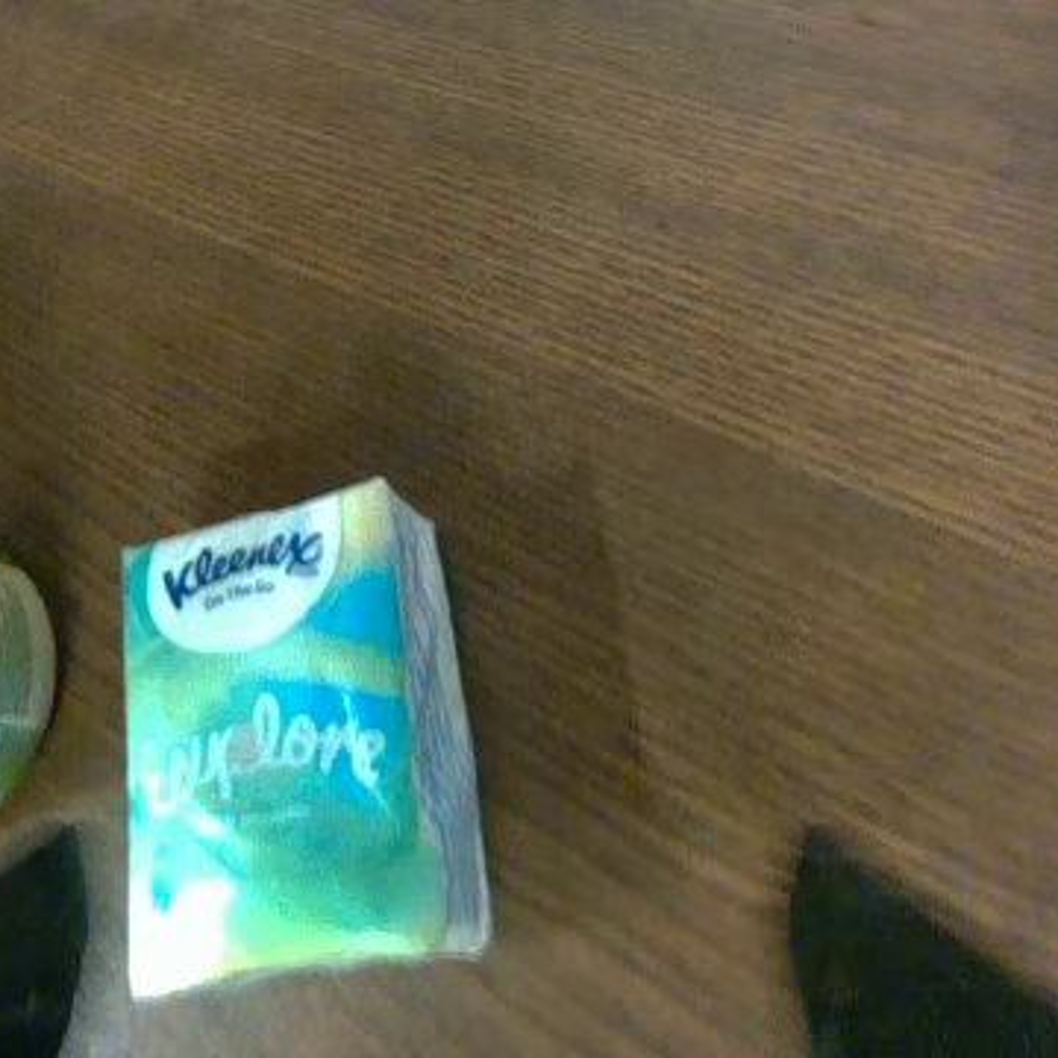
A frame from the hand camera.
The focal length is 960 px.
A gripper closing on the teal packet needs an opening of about 5.5 centimeters.
